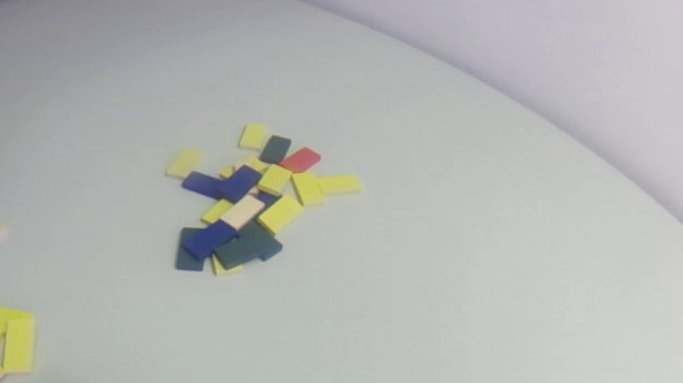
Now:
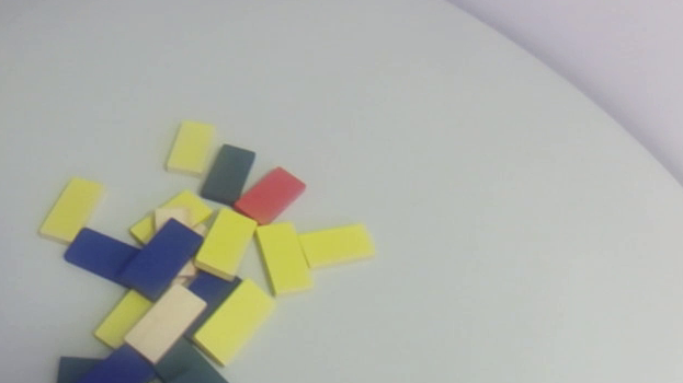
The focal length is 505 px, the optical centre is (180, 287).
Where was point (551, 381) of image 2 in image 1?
[484, 262]
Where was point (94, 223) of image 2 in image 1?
[198, 169]
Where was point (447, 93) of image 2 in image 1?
[419, 111]
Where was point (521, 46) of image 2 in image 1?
[487, 82]
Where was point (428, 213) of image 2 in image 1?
[397, 173]
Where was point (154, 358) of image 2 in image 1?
[236, 226]
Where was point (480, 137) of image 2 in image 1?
[440, 135]
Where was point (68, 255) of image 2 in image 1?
[183, 184]
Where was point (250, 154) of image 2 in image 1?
[288, 140]
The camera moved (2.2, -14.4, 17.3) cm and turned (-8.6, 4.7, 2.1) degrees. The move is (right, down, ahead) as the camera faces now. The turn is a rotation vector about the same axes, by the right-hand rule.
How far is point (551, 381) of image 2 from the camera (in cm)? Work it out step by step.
Same point in image 1: (484, 262)
Lens distortion: too large to triangulate
Depth by eye ≈ 22.7 cm
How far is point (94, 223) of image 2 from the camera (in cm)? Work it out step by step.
Same point in image 1: (198, 169)
Lens distortion: small
With the camera's turn undone = (198, 169) rotated by (8.6, -4.7, -2.1) degrees = (150, 86)
Parallax in y = 86 - 223 = -137 px
Pixels from centre = 86 - 287 = -201 px
Depth = (focal length · move down - pixels from centre · move ahead) / parallax = (505 · (-14.4) - (-201) · 17.3) / (-137) = (-7272 - (-3477.3)) / (-137) = -3794.7 / (-137) = 27.7 cm
